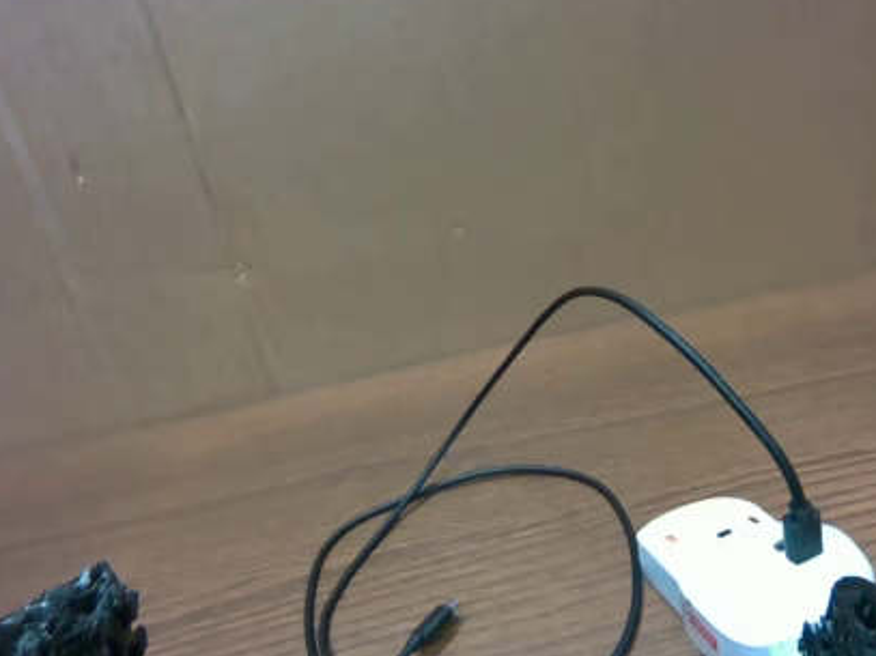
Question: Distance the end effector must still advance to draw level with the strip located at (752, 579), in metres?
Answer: 0.134

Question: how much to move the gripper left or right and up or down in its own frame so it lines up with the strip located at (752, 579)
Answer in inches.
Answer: right by 3.9, down by 4.6

